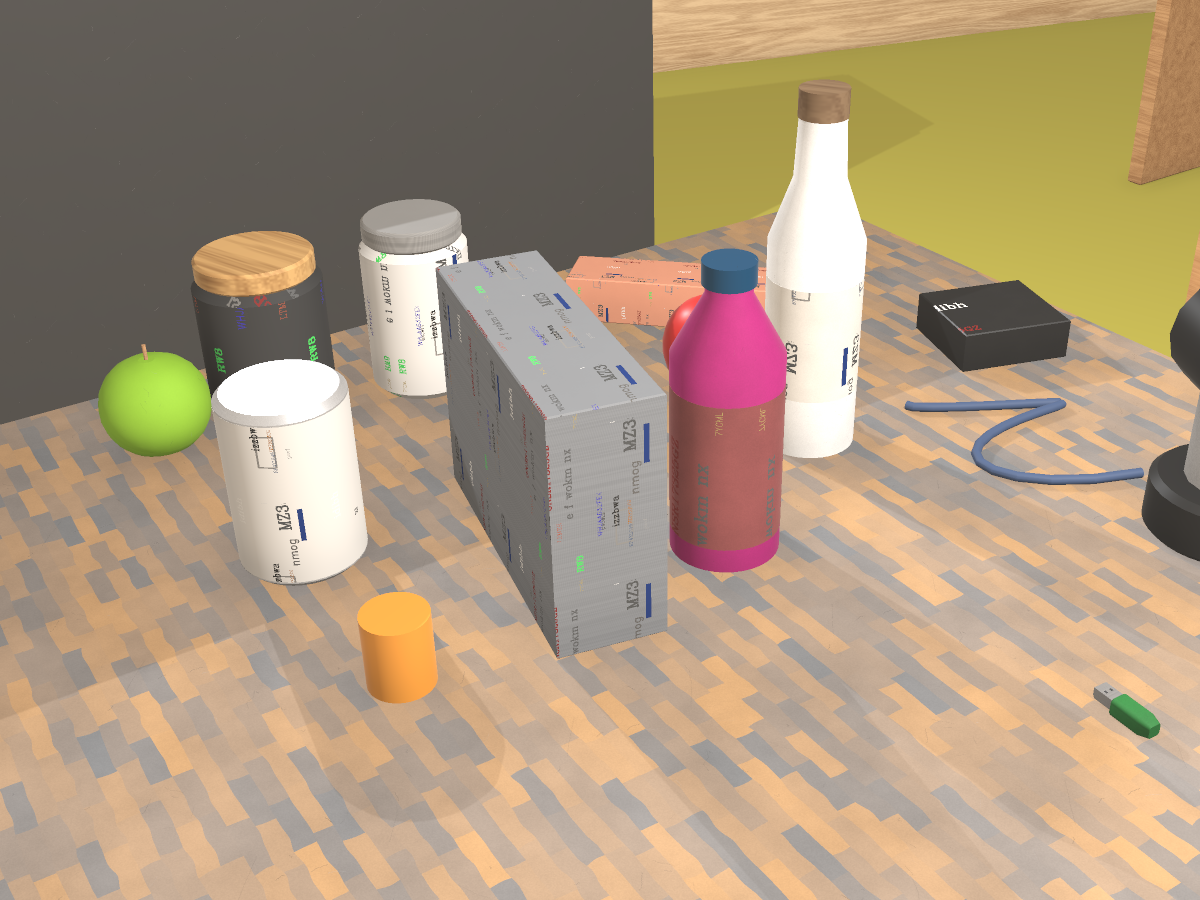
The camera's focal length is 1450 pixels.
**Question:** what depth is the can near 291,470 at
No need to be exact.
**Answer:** 78 cm

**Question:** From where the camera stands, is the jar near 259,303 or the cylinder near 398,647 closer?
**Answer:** The cylinder

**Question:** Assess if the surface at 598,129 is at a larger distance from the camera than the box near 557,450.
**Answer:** Yes

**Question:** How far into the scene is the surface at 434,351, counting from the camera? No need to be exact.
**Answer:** 99 cm

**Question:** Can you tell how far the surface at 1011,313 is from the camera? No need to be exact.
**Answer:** 103 cm

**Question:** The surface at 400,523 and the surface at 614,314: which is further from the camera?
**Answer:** The surface at 614,314

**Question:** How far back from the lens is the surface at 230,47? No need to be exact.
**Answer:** 126 cm

